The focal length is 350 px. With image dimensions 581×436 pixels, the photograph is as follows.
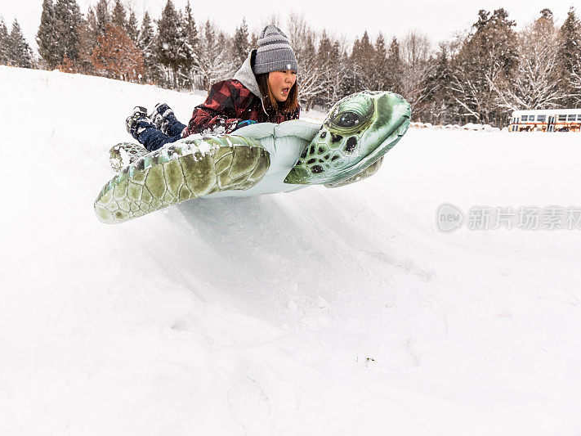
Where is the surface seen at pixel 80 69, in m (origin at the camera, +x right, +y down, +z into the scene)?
(-18.19, -12.93, 30.80)

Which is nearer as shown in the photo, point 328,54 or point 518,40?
point 518,40

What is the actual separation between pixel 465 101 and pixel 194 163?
31958 millimetres

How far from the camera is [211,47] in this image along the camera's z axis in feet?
115

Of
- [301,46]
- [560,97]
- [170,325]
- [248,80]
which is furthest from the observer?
[301,46]

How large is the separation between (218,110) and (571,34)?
3293 centimetres

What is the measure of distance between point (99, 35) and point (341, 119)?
112 feet

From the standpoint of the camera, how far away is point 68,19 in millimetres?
31486

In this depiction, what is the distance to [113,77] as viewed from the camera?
95.3 feet

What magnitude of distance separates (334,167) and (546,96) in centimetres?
2905

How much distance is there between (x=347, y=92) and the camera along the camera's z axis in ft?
112

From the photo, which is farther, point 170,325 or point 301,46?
point 301,46

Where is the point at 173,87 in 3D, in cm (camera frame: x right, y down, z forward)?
(-1102, -1238, 3349)

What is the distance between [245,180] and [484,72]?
3018 cm

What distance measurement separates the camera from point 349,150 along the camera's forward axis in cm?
204

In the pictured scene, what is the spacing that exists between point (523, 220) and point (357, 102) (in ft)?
11.1

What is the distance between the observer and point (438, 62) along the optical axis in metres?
31.2

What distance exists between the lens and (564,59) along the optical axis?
24498mm

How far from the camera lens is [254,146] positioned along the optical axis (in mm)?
1768

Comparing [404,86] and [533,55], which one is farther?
[404,86]

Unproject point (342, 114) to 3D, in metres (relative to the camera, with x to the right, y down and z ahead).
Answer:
(0.30, -0.59, 2.00)

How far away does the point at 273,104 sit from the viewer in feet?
8.34

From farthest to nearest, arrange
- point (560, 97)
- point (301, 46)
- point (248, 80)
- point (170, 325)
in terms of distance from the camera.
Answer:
point (301, 46) > point (560, 97) > point (248, 80) > point (170, 325)
